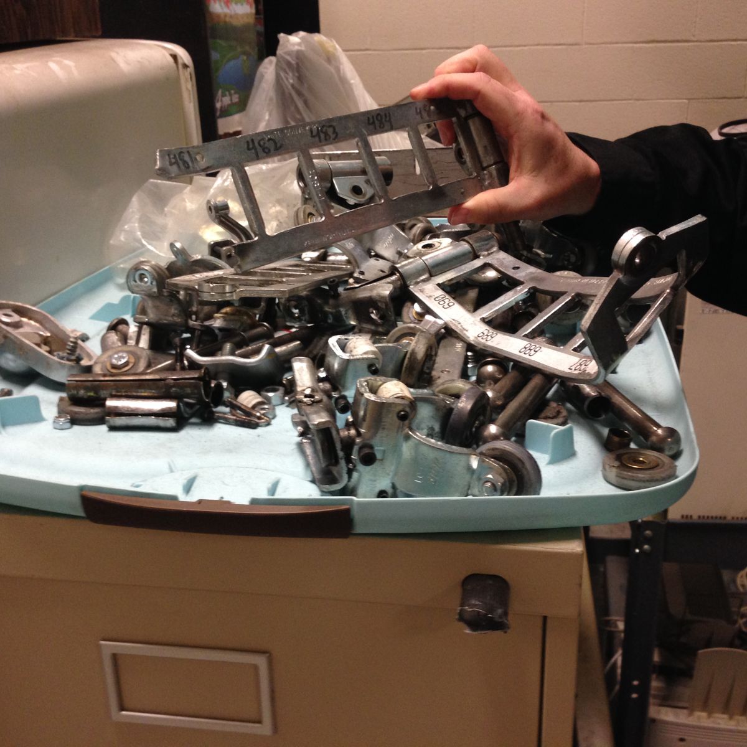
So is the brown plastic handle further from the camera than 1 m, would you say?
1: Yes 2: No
2
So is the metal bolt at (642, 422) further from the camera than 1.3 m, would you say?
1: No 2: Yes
1
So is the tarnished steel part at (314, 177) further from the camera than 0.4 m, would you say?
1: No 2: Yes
2
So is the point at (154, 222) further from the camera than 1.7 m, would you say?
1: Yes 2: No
2
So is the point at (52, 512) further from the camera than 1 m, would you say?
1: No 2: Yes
1
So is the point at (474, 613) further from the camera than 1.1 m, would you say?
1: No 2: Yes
1
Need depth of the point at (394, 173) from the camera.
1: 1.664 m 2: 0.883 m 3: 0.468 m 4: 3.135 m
2
